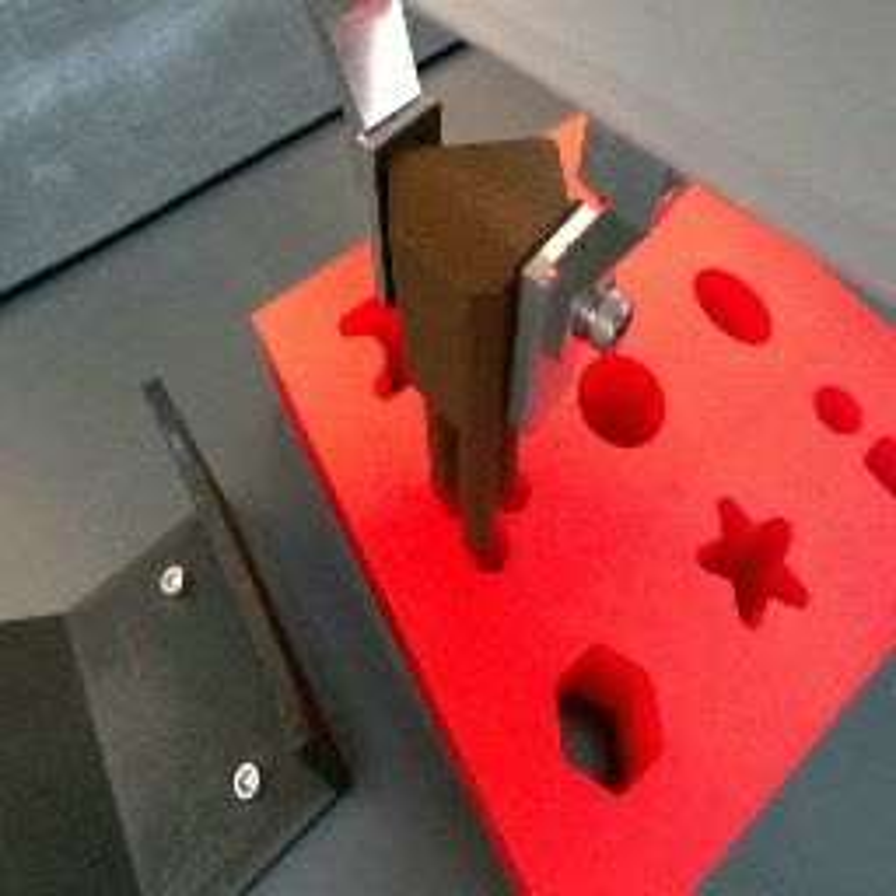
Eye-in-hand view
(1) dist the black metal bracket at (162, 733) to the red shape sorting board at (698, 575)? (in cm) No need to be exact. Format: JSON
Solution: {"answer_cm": 21}
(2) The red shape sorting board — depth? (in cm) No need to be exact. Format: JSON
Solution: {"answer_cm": 19}
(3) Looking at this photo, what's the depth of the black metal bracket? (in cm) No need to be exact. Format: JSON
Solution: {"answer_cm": 21}
